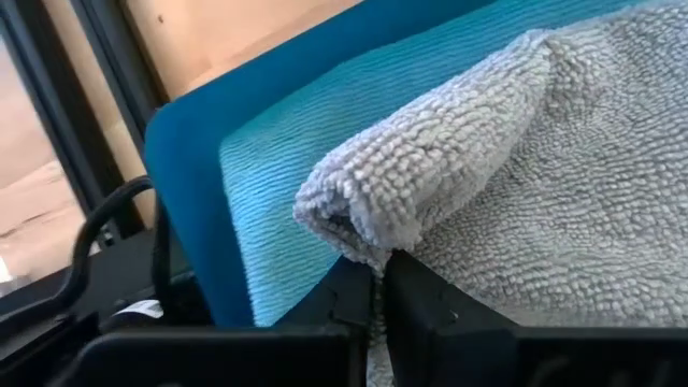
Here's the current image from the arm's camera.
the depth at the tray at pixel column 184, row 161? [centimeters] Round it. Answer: It's roughly 14 centimeters from the lens.
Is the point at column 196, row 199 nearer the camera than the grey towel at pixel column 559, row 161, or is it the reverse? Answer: The grey towel at pixel column 559, row 161 is closest.
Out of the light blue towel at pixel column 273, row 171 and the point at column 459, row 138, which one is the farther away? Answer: The light blue towel at pixel column 273, row 171, I'd say.
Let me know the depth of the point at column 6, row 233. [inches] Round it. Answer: Maybe 10 inches.
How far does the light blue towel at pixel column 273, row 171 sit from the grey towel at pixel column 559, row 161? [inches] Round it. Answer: It comes to 4 inches.
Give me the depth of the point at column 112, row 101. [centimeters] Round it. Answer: Around 21 centimeters.
